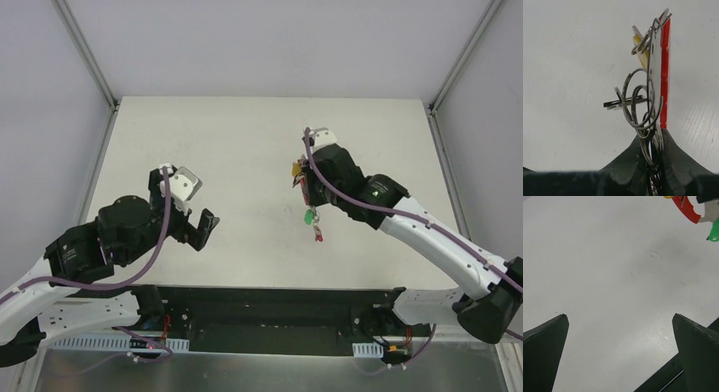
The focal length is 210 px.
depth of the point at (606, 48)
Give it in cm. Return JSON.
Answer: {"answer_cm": 38.5}
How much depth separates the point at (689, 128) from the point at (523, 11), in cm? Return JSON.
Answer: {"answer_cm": 8.2}
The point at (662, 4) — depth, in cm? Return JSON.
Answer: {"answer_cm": 36.4}
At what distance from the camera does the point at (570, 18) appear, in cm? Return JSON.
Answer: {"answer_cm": 40.3}
